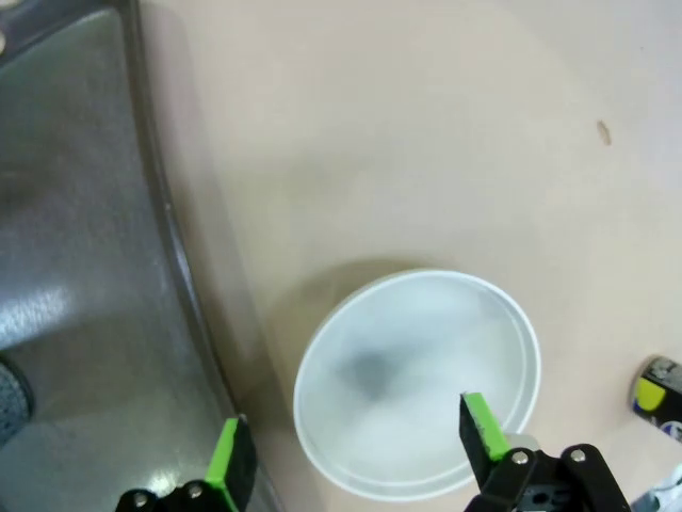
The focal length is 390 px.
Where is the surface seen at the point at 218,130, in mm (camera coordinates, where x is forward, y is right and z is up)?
(168, -53, 62)

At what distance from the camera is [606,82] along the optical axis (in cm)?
20.7

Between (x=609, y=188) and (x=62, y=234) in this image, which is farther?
(x=609, y=188)

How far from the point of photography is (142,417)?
184mm

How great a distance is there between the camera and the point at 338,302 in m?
0.193

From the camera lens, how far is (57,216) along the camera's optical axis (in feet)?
0.522

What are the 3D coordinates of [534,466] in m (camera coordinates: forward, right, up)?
(0.081, 0.052, -0.052)

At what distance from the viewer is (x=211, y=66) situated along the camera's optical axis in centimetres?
16.2

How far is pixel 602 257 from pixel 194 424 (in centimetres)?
28.2

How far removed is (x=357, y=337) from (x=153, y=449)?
13.4cm

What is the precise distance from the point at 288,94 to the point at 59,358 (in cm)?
18.4

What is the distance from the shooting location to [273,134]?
0.570ft

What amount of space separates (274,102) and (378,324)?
120 mm

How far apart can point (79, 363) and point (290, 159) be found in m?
0.155

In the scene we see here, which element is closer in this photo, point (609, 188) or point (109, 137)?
point (109, 137)

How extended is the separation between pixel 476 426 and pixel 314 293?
105 millimetres

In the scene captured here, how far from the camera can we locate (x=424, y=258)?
19.9cm

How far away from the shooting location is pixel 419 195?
0.193 m

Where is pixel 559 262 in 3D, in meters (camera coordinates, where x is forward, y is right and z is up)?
(0.218, 0.145, 0.001)

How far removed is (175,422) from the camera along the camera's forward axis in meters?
0.187
